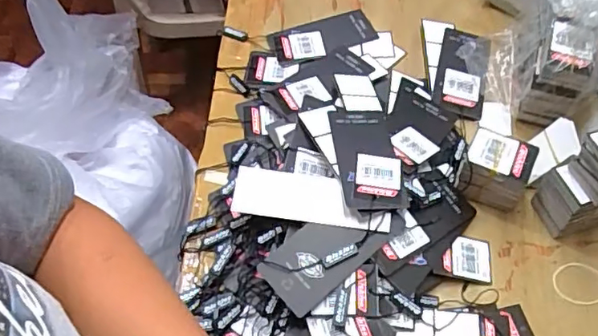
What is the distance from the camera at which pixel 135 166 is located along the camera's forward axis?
3.347ft

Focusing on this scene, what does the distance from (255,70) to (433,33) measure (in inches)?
7.34

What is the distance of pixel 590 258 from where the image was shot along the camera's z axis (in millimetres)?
434

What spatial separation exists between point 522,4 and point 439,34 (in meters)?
0.084

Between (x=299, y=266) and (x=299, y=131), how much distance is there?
0.131 m

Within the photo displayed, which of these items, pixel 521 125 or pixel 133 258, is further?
pixel 521 125

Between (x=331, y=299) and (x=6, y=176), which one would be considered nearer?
(x=6, y=176)

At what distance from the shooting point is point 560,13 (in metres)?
0.457

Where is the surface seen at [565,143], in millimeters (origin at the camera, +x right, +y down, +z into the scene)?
(226, -21, 458)

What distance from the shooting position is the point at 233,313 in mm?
410

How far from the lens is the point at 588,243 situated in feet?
1.449

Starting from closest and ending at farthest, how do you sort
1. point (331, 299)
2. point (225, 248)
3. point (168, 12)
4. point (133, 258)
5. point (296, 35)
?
point (133, 258) < point (331, 299) < point (225, 248) < point (296, 35) < point (168, 12)

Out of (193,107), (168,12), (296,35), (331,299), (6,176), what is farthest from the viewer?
(193,107)

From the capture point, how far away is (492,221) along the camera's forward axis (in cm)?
45.3

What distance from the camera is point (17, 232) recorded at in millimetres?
296

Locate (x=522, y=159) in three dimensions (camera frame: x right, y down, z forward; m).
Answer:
(0.177, -0.006, 0.427)

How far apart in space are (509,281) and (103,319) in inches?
11.93

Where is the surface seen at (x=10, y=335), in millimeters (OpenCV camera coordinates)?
(-109, 64, 204)

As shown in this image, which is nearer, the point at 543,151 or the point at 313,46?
the point at 543,151

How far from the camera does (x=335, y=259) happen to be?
39.6 cm

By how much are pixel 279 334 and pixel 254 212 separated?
9.4 cm

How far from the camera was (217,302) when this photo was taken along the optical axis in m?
0.414

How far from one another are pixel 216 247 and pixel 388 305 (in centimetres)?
14.4
